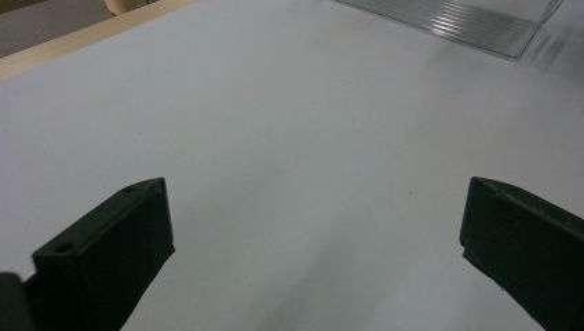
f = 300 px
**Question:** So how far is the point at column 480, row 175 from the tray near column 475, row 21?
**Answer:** 9.3 inches

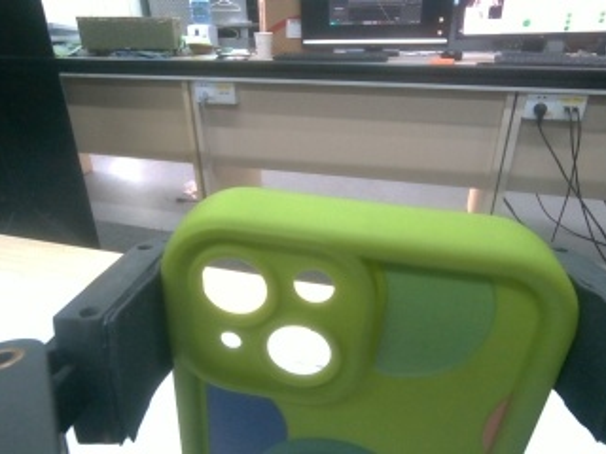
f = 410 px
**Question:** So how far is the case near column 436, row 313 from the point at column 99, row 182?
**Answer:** 110.1 inches

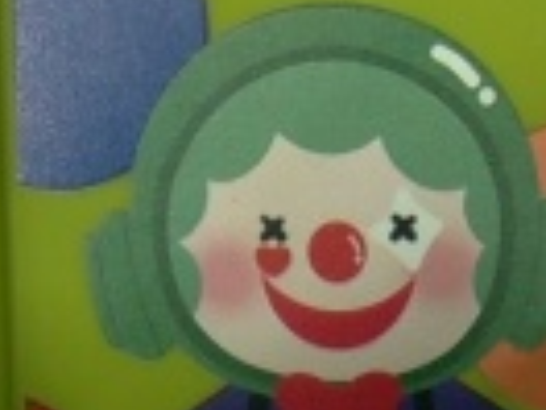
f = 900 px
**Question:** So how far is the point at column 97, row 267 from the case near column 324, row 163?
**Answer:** 0.9 inches

